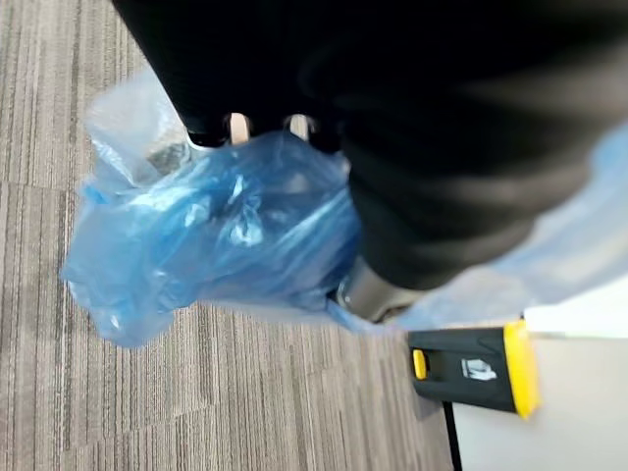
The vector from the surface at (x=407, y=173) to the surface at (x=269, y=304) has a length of eighty-nine millimetres.
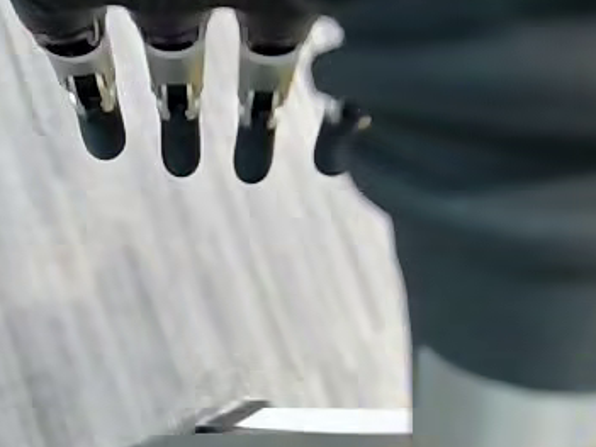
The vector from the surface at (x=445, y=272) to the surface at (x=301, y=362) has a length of eight hundred two millimetres.
